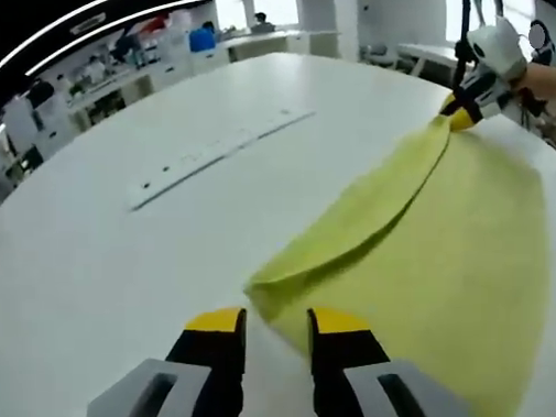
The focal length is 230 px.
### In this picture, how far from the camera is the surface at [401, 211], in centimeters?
17.9

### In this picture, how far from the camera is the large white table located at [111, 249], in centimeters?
18.8

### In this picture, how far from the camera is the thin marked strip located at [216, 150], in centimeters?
28.6

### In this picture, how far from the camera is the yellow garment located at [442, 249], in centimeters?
14.8

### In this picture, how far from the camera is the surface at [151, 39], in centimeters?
389.5

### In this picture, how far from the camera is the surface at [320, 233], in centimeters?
17.3

